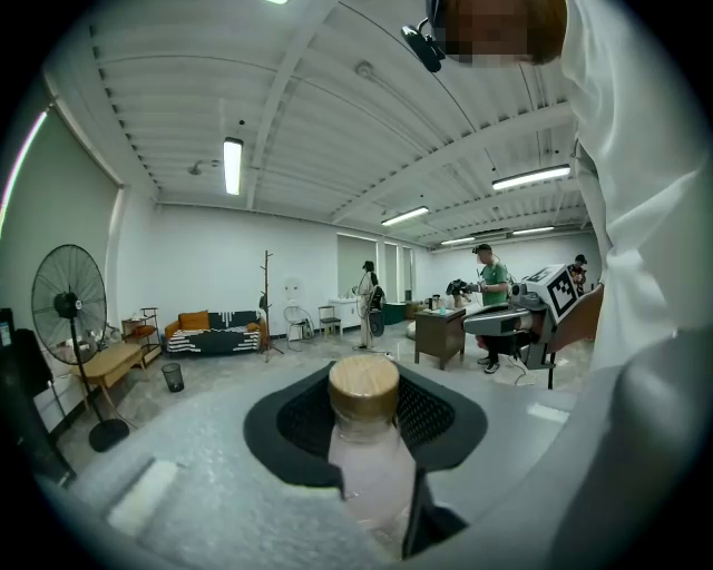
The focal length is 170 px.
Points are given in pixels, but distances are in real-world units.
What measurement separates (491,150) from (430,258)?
537.0 cm

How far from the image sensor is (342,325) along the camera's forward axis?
381.0 centimetres

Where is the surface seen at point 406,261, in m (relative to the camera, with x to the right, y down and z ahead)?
(1.803, -0.784, 6.172)

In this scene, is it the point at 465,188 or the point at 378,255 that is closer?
the point at 465,188

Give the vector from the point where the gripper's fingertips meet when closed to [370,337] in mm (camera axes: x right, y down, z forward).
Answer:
(211, 961, 2822)

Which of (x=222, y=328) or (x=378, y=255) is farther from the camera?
(x=378, y=255)

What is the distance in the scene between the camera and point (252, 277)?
10.129ft

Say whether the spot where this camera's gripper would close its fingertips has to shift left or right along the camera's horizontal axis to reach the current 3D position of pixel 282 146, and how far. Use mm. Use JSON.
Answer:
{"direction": "left", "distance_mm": 950}

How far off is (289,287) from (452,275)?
18.935ft

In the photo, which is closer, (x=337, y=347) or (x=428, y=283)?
(x=337, y=347)

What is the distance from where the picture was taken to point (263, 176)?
7.245 feet

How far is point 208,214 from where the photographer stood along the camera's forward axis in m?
2.512

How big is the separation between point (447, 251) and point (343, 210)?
4.598 meters

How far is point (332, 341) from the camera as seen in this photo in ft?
11.031

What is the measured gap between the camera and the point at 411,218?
4283 millimetres

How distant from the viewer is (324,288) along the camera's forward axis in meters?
4.021

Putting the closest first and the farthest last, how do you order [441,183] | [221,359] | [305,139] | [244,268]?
[305,139]
[221,359]
[441,183]
[244,268]

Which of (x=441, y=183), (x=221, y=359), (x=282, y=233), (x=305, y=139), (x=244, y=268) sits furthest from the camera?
(x=282, y=233)

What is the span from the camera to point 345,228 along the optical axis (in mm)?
4512

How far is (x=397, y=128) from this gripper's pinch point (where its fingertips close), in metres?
2.243

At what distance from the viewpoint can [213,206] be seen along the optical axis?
2.481 meters

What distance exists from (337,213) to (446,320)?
3.209 metres

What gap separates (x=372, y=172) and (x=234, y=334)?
3404 millimetres

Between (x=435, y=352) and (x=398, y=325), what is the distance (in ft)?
8.444

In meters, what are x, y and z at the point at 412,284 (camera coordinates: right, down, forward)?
(2.044, 0.101, 6.124)

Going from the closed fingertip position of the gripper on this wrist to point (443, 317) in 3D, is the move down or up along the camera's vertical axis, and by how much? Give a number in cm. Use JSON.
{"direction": "down", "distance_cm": 39.6}

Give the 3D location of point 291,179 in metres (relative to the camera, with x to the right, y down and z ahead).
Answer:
(-1.095, -1.675, 2.399)
